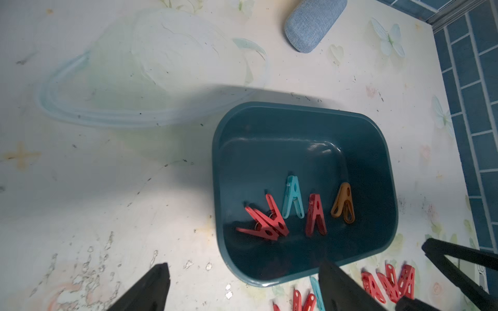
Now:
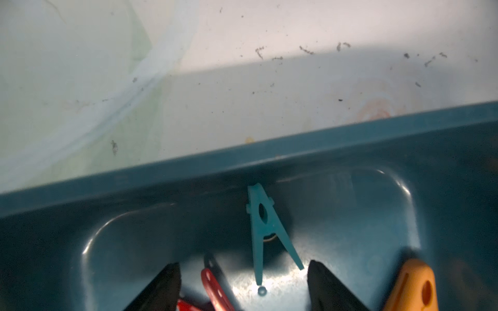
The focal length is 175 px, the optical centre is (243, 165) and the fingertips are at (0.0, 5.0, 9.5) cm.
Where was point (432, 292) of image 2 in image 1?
[349, 191]
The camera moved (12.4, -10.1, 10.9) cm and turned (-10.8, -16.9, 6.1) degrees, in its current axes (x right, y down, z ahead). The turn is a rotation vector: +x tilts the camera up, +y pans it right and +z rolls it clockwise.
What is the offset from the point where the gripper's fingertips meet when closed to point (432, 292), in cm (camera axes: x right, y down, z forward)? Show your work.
In image 1: (349, 191)
Lens distortion: small
With the camera's turn undone = (349, 191) rotated by (10.8, 16.9, -6.1) degrees = (438, 142)
Disparity in y = 142 - 292 = -150 px
Pixels from centre = 142 - 165 = -23 px
Depth = (focal length * move down - pixels from centre * move ahead) / disparity = (175 * (-10.1) - (-23) * 10.9) / (-150) = (-1767.5 - (-250.7)) / (-150) = -1516.8 / (-150) = 10.1 cm
Right of the camera: about 11.0 cm
Down from the camera: about 6.9 cm
Offset = (right, down, depth) - fingertips = (11.0, 6.9, 10.1) - (0.0, 5.0, 9.5) = (11.0, 1.9, 0.6) cm
If I closed now, would that point be between the fingertips? no
